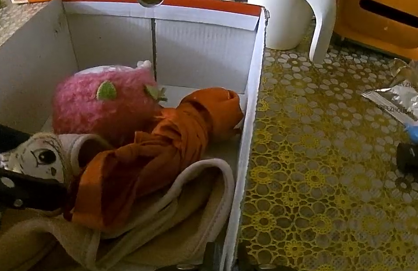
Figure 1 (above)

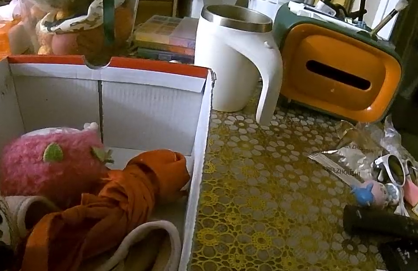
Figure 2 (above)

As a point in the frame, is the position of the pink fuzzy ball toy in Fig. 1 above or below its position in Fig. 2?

above

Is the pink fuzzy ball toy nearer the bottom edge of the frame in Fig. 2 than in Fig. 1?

yes

